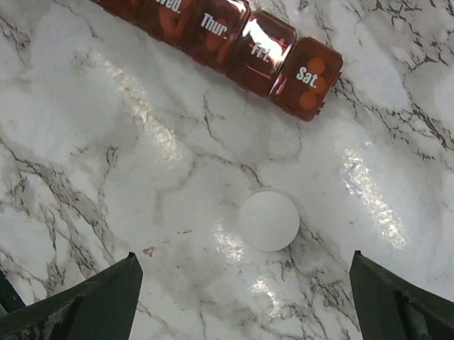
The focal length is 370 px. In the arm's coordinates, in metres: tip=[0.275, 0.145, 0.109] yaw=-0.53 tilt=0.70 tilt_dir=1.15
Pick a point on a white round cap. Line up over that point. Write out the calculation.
White round cap: at (268, 218)
Going straight down, the gripper lands at: (262, 225)
Offset right in the image ≈ 0.004 m
Offset up in the image ≈ 0.005 m
Image right, in the arm's axes = (cos(yaw), sin(yaw)) = (cos(-0.53), sin(-0.53)) = (0.863, -0.506)
Image up, in the arm's axes = (-sin(yaw), cos(yaw)) = (0.506, 0.863)
Move = offset right × image right + offset up × image up = 0.004 × (0.863, -0.506) + 0.005 × (0.506, 0.863) = (0.006, 0.002) m
Target = tip + move = (0.275, 0.145) + (0.006, 0.002) = (0.281, 0.147) m
Length of the move = √(0.006² + 0.002²) = 0.006 m
Lined up already (within 0.02 m)? 0.006 < 0.02, so yes
